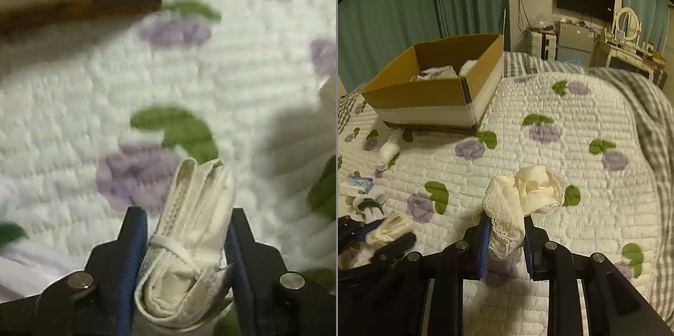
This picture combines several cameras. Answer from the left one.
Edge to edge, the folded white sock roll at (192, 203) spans 21 millimetres.
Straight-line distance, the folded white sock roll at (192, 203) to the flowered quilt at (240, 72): 120 millimetres.
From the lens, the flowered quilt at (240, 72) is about 199 millimetres away.
